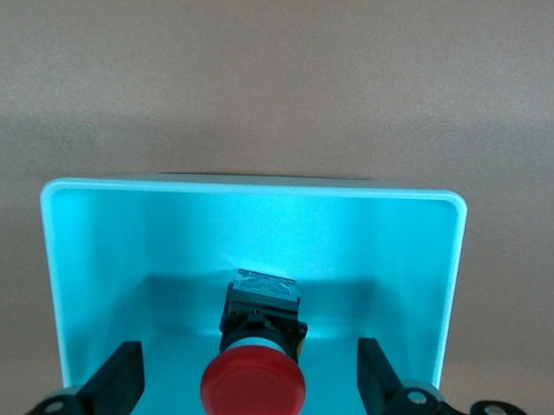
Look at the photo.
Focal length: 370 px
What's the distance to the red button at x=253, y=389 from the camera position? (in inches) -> 4.9 in.
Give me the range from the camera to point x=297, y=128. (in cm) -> 18.5 cm.
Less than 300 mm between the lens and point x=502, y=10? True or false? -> True.
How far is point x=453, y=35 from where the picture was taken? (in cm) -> 17.6 cm.
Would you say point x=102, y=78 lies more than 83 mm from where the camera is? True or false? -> True.
